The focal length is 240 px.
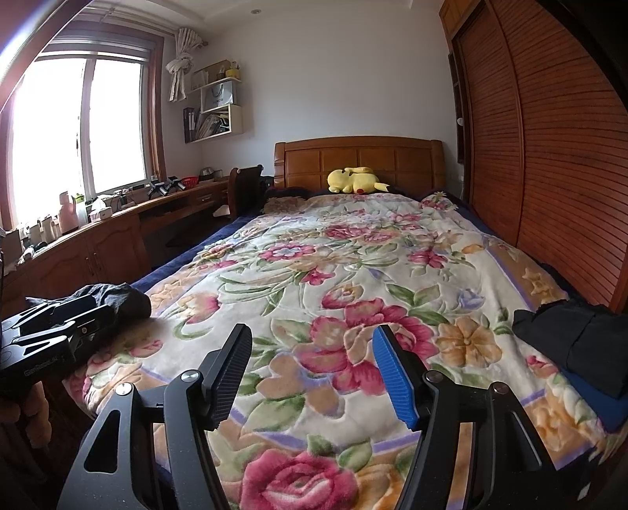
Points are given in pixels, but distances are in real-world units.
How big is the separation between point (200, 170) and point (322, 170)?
123.2 centimetres

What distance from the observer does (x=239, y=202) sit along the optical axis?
1.38m

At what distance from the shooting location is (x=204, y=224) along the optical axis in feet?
5.48

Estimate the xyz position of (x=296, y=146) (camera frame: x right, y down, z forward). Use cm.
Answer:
(-12.4, -99.1, 184.2)

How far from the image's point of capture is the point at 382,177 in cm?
174.0

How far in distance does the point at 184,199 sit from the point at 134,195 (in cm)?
39.3

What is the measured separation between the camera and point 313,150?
1818mm

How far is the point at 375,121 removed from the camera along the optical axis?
65.57 inches

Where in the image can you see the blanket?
[353, 255]

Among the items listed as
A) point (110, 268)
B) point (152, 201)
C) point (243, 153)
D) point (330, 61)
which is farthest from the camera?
point (243, 153)

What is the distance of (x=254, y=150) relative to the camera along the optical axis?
78.25 inches

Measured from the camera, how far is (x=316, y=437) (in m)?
0.21

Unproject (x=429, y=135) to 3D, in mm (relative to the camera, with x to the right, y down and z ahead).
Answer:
(956, -1060, 1595)

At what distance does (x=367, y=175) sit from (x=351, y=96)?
774 millimetres

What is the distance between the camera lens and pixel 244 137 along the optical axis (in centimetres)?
195.1

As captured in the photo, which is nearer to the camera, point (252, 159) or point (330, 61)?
point (330, 61)

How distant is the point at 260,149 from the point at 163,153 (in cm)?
87.1
